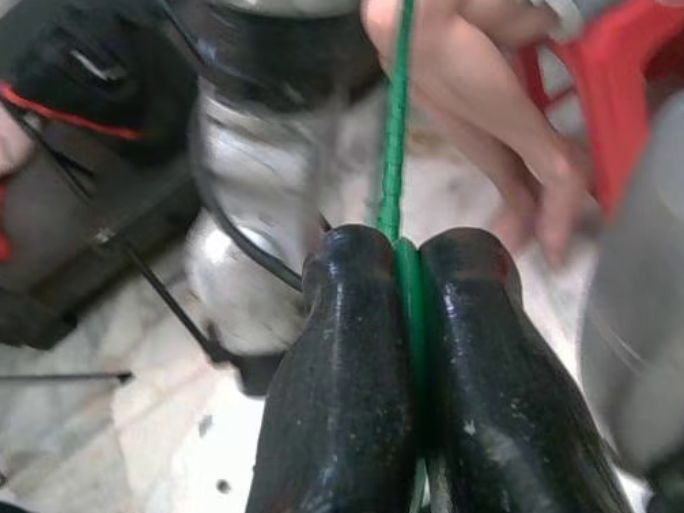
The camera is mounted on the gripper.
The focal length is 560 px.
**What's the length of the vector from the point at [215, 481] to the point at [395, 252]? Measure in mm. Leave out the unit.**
1141

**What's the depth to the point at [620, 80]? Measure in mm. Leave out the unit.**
650

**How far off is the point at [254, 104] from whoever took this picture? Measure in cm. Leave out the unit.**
23.3

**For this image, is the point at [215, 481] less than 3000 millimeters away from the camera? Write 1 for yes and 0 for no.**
1

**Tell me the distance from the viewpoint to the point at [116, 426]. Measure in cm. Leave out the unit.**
136.0

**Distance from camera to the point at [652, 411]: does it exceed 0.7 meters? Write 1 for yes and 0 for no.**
0

